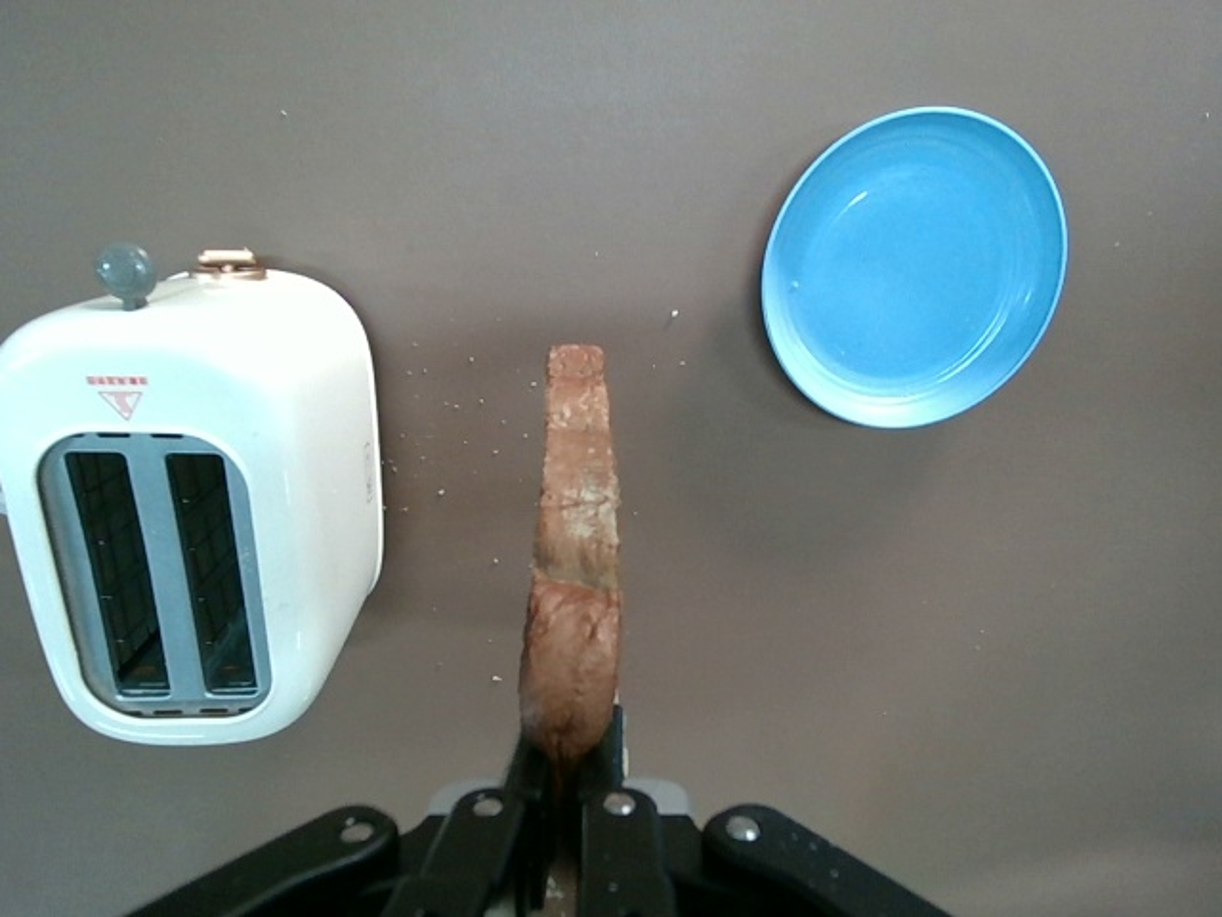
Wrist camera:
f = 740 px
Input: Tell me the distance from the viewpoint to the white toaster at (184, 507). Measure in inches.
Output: approx. 13.3 inches
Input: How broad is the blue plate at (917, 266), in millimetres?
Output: approx. 199 millimetres
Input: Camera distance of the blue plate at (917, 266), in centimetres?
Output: approx. 48.2 centimetres
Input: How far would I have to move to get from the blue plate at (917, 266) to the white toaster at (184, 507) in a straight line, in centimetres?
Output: approx. 44.7 centimetres
